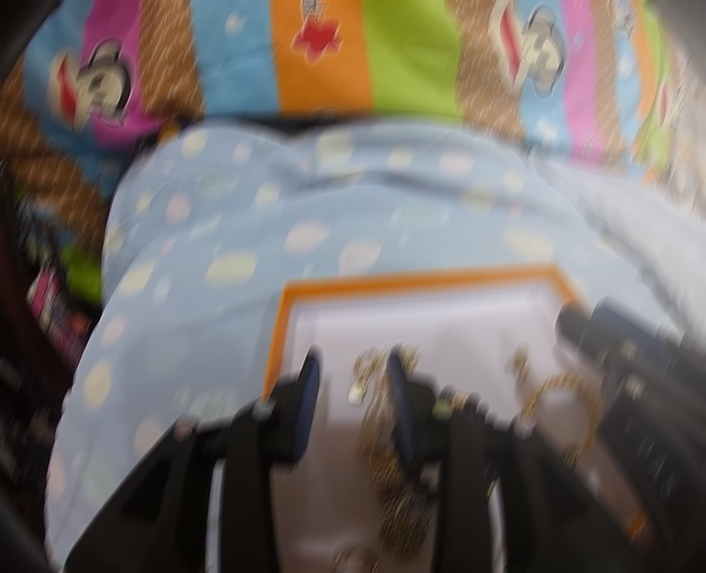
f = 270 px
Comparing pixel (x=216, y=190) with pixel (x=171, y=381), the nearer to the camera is pixel (x=171, y=381).
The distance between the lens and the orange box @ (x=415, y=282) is 0.175 m.
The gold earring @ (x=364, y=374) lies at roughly 0.154 m from the camera.
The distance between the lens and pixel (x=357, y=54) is 0.286 m.
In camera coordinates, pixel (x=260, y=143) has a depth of 0.353 m.
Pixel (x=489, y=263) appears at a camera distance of 0.229 m.
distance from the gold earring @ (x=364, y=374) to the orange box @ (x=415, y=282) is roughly 0.068 m
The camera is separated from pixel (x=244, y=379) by 0.156 m.
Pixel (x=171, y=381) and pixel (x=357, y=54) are 0.443 m apart.
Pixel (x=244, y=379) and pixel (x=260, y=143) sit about 0.346 m from each other.
